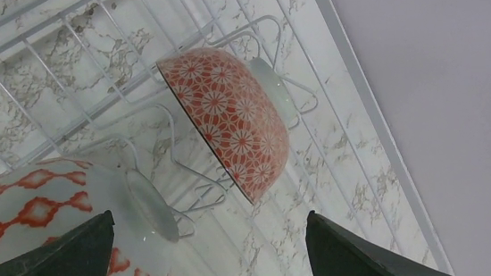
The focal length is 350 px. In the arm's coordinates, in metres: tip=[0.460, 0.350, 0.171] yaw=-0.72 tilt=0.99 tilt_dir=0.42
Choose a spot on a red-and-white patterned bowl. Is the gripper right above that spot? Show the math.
Red-and-white patterned bowl: pixel (223, 98)
Spot straight below the gripper: (162, 212)
Gap right in the picture ≈ 0.028 m
Gap up in the picture ≈ 0.061 m
Picture right, in the arm's axes = (cos(yaw), sin(yaw)) = (cos(-0.72), sin(-0.72)) = (0.752, -0.659)
Picture up, in the arm's axes = (-sin(yaw), cos(yaw)) = (0.659, 0.752)
Move = gap right · picture right + gap up · picture up = 0.028 · (0.752, -0.659) + 0.061 · (0.659, 0.752) = (0.061, 0.027) m
New position = tip + move = (0.460, 0.350) + (0.061, 0.027) = (0.521, 0.377) m
Length of the move = √(0.061² + 0.027²) = 0.067 m
Lined up (within 0.02 m)? 0.067 ≥ 0.02, so no
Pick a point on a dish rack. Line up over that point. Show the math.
Dish rack: pixel (52, 76)
Spot straight below the gripper: (162, 212)
Gap right in the picture ≈ -0.041 m
Gap up in the picture ≈ 0.092 m
Picture right, in the arm's axes = (cos(yaw), sin(yaw)) = (cos(-0.72), sin(-0.72)) = (0.752, -0.659)
Picture up, in the arm's axes = (-sin(yaw), cos(yaw)) = (0.659, 0.752)
Move = gap right · picture right + gap up · picture up = -0.041 · (0.752, -0.659) + 0.092 · (0.659, 0.752) = (0.030, 0.096) m
New position = tip + move = (0.460, 0.350) + (0.030, 0.096) = (0.490, 0.446) m
Length of the move = √(0.030² + 0.096²) = 0.101 m
Lined up before moving (within 0.02 m)? 0.101 ≥ 0.02, so no
